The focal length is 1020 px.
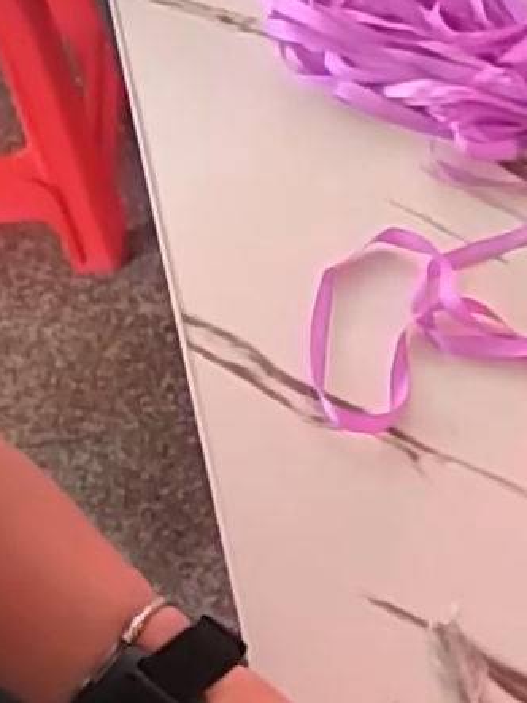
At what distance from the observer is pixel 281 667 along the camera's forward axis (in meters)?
0.389

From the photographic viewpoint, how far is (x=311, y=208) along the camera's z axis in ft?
2.140

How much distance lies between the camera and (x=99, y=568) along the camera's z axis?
362 mm

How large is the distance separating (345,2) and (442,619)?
1.251 ft

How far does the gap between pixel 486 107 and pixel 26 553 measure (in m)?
0.342

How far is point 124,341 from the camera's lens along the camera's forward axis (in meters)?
1.427

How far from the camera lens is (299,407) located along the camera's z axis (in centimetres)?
46.2

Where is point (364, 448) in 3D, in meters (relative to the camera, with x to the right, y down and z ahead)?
(0.045, 0.043, 0.446)

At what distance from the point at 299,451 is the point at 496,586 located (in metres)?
0.106

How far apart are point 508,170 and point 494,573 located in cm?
23.2

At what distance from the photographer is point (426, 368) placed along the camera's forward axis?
1.536 feet

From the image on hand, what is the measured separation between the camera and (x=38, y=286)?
1516mm

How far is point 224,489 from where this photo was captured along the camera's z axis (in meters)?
0.444

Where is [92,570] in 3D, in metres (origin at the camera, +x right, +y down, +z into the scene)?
(-0.060, 0.078, 0.360)

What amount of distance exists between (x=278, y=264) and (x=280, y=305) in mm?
27

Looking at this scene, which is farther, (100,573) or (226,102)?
(226,102)

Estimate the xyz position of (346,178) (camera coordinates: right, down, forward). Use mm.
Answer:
(51, -103, 624)

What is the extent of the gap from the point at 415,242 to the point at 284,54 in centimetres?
16.1

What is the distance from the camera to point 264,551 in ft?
1.387
